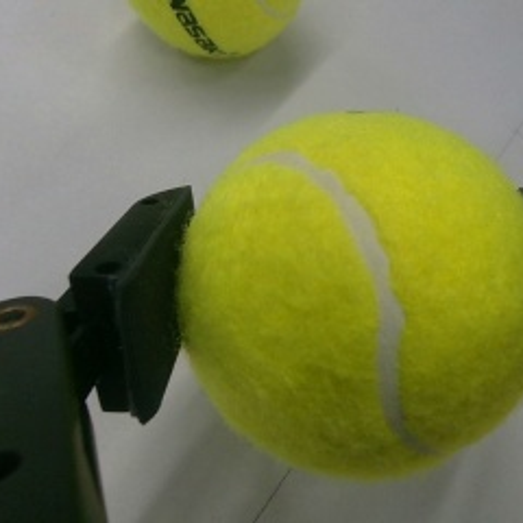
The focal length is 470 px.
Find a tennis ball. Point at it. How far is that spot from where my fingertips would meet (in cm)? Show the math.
Where the fingertips would meet: at (343, 241), depth: about 10.8 cm
Tennis ball: at (362, 277), depth: about 7.0 cm
Ahead = object depth - fingertip depth = 7.0 - 10.8 = -3.8 cm
Right of the fingertips: about 0.1 cm
Down from the fingertips: about 0.7 cm
Total distance = sqrt(ahead^2 + right^2 + down^2) = sqrt((-3.8)^2 + 0.1^2 + 0.7^2) = 3.9 cm
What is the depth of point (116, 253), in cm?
8.1
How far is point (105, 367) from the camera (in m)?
0.078
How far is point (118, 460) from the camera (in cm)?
11.9
